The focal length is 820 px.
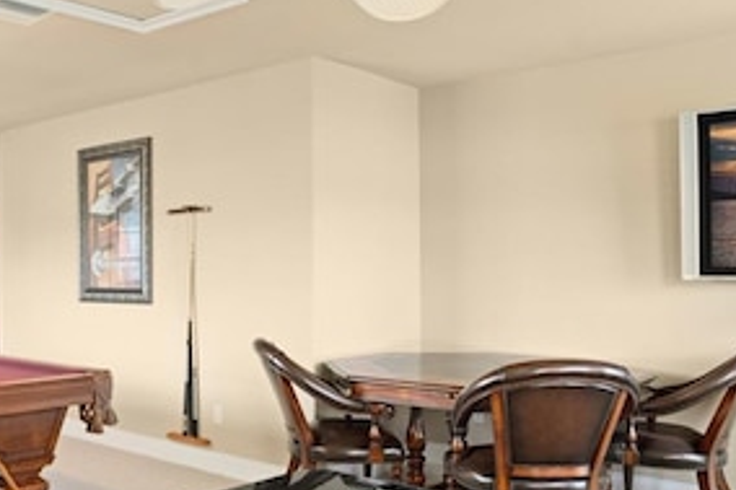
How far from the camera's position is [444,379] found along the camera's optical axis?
3984 millimetres

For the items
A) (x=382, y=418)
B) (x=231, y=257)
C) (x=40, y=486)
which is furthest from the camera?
(x=231, y=257)

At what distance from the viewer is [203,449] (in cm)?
516

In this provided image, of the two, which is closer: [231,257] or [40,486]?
[40,486]

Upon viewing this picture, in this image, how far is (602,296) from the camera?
16.0 ft

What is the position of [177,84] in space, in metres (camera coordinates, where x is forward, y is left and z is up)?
(5.26, 1.25, 1.04)

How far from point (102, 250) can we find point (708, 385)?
4.04 meters

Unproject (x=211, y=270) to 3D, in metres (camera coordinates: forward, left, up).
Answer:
(5.20, 1.02, -0.17)

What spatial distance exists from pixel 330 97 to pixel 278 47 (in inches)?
18.6

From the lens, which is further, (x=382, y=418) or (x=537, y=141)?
(x=537, y=141)

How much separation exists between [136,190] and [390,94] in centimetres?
186

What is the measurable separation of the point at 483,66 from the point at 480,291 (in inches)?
54.0

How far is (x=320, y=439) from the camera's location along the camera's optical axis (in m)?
4.03

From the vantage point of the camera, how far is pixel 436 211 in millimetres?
5524

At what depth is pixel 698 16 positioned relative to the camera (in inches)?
166

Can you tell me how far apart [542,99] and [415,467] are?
234 cm

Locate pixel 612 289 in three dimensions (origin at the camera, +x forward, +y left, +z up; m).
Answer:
(4.86, -1.34, -0.26)

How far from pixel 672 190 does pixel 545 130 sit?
808mm

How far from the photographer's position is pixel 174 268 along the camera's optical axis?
539 cm

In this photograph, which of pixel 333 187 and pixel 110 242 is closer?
pixel 333 187

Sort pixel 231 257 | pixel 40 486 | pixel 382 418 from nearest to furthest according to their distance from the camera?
pixel 40 486 → pixel 382 418 → pixel 231 257

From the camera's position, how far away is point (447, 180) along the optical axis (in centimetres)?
549

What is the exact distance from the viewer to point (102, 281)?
5853 millimetres
